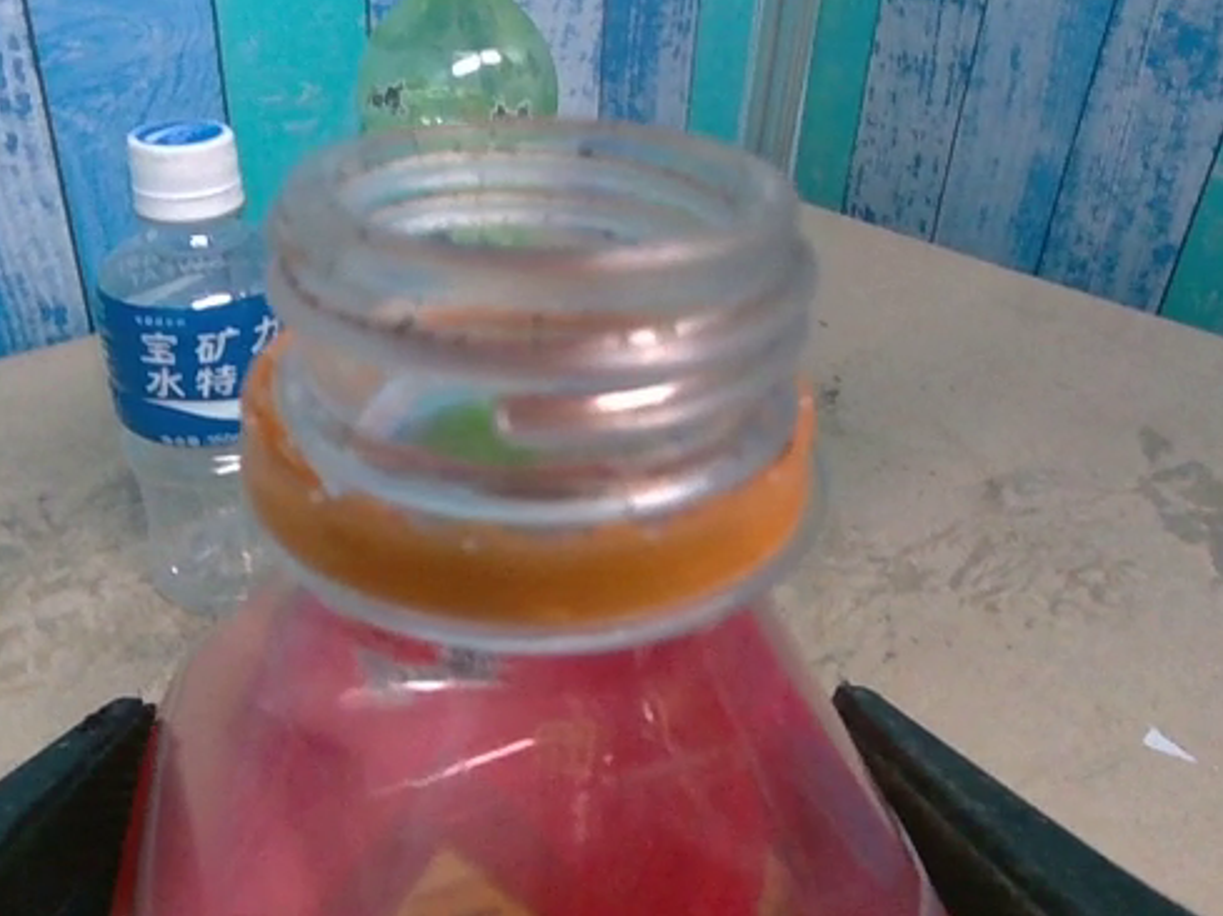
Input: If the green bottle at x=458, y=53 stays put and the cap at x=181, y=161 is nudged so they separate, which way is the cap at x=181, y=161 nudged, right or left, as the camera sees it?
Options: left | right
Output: left
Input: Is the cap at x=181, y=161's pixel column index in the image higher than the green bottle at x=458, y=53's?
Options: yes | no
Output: no
